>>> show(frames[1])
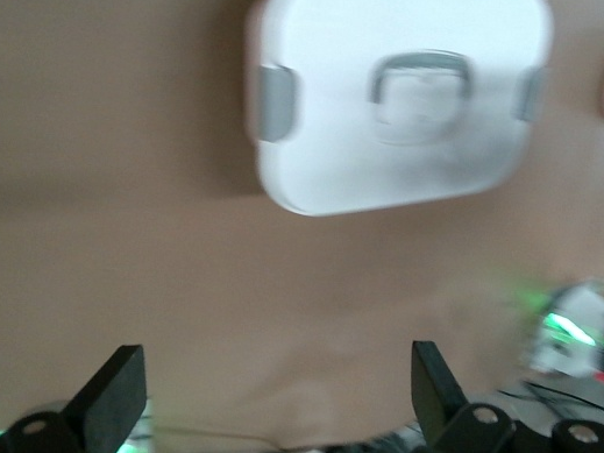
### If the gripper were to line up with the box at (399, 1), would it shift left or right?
right

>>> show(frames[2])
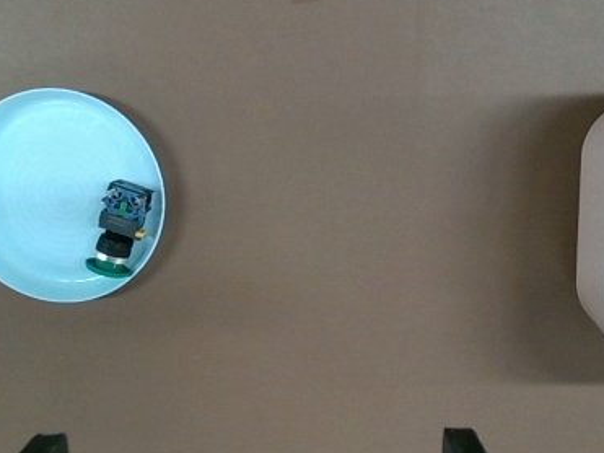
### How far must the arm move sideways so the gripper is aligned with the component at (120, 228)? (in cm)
left: 13.9

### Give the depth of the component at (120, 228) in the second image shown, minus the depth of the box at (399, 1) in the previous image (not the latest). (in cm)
10.9

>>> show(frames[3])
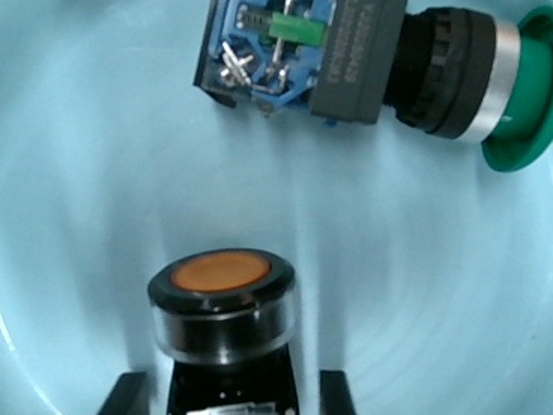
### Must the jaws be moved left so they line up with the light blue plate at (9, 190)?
yes

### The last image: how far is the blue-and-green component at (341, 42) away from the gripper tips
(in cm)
10.4

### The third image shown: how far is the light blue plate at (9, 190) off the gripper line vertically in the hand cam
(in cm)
up: 6.1

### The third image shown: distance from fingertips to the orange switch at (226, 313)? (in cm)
4.9

